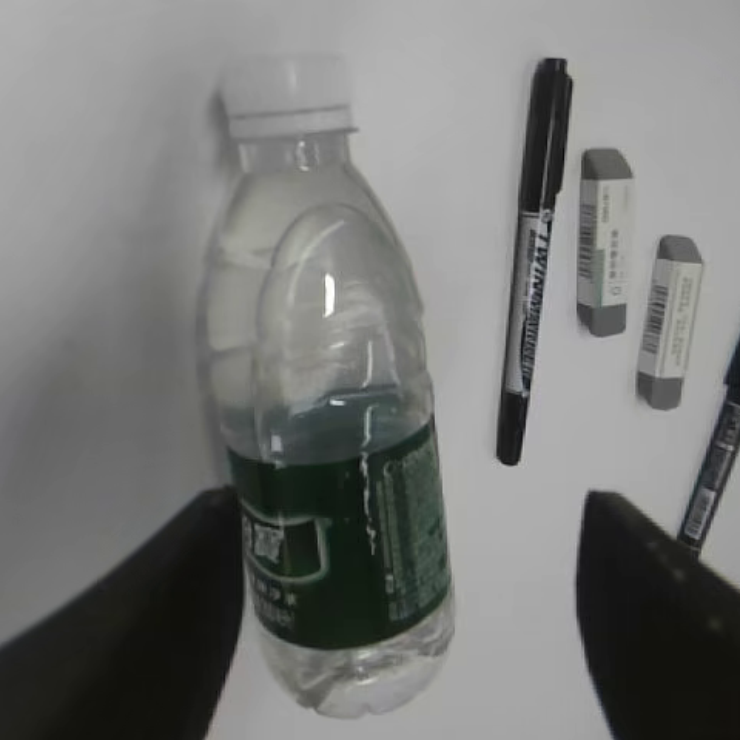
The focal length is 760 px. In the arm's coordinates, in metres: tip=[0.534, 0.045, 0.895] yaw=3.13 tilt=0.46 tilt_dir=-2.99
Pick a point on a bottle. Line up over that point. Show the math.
Bottle: pixel (316, 355)
Where the gripper would land: (259, 383)
Gap right in the picture ≈ 0.012 m
Gap up in the picture ≈ 0.008 m
Picture right, in the arm's axes = (cos(yaw), sin(yaw)) = (cos(3.13), sin(3.13)) = (-1.000, 0.012)
Picture up, in the arm's axes = (-sin(yaw), cos(yaw)) = (-0.012, -1.000)
Move = gap right × picture right + gap up × picture up = 0.012 × (-1.000, 0.012) + 0.008 × (-0.012, -1.000) = (-0.012, -0.008) m
Goal = tip + move = (0.534, 0.045) + (-0.012, -0.008) = (0.522, 0.037) m
Distance to move = √((-0.012)² + (-0.008)²) = 0.014 m
Already lined up (within 0.02 m)? 0.014 < 0.02, so yes
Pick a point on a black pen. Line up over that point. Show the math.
Black pen: pixel (544, 145)
Where the gripper would land: (259, 383)
Gap right in the picture ≈ 0.107 m
Gap up in the picture ≈ 0.056 m
Picture right, in the arm's axes = (cos(yaw), sin(yaw)) = (cos(3.13), sin(3.13)) = (-1.000, 0.012)
Picture up, in the arm's axes = (-sin(yaw), cos(yaw)) = (-0.012, -1.000)
Move = gap right × picture right + gap up × picture up = 0.107 × (-1.000, 0.012) + 0.056 × (-0.012, -1.000) = (-0.108, -0.055) m
Goal = tip + move = (0.534, 0.045) + (-0.108, -0.055) = (0.426, -0.010) m
Distance to move = √((-0.108)² + (-0.055)²) = 0.121 m
Already lined up (within 0.02 m)? 0.121 ≥ 0.02, so no
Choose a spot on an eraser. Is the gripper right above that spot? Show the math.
Eraser: pixel (603, 207)
Where the gripper would land: (259, 383)
Gap right in the picture ≈ 0.131 m
Gap up in the picture ≈ 0.036 m
Picture right, in the arm's axes = (cos(yaw), sin(yaw)) = (cos(3.13), sin(3.13)) = (-1.000, 0.012)
Picture up, in the arm's axes = (-sin(yaw), cos(yaw)) = (-0.012, -1.000)
Move = gap right × picture right + gap up × picture up = 0.131 × (-1.000, 0.012) + 0.036 × (-0.012, -1.000) = (-0.131, -0.034) m
Goal = tip + move = (0.534, 0.045) + (-0.131, -0.034) = (0.403, 0.011) m
Distance to move = √((-0.131)² + (-0.034)²) = 0.135 m
Lined up (within 0.02 m)? 0.135 ≥ 0.02, so no
